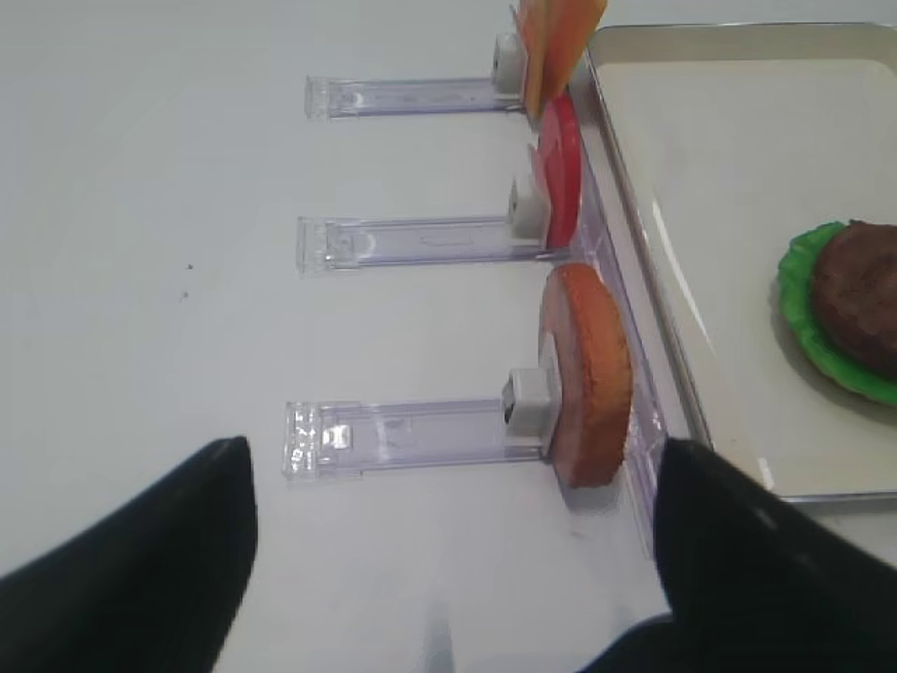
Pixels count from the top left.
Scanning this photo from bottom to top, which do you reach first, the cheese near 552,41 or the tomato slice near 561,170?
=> The tomato slice
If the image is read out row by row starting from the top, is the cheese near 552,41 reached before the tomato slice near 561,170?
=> Yes
